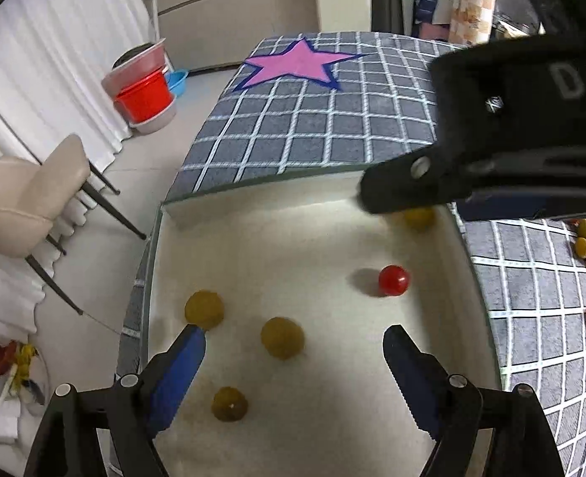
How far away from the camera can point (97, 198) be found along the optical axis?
66.4 centimetres

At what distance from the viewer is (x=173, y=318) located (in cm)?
16.8

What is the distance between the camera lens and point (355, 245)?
7.14 inches

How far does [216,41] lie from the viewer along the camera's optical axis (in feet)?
4.398

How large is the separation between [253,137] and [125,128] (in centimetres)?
153.9

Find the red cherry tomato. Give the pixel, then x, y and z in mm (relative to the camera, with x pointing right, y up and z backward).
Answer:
[394, 279], at (62, -25, -148)

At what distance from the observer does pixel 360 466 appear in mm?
106

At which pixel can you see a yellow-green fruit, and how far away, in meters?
[281,337], 0.137 meters

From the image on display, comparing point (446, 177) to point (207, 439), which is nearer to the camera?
point (446, 177)

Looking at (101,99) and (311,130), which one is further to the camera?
(101,99)

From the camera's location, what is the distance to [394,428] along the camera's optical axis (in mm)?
116

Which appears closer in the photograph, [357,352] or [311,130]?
[357,352]

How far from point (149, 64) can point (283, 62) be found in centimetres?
115.0

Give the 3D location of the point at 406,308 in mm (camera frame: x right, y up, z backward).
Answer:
(75, -45, -154)

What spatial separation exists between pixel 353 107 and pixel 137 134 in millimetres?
1591

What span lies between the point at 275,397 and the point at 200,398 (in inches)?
2.04

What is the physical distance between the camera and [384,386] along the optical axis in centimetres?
13.1

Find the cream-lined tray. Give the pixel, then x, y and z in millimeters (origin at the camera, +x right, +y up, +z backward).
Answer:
(455,239), at (105, 1, -144)

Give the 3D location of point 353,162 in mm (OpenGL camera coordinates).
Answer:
(55, 70, -226)

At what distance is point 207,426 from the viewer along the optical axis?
12.8 cm
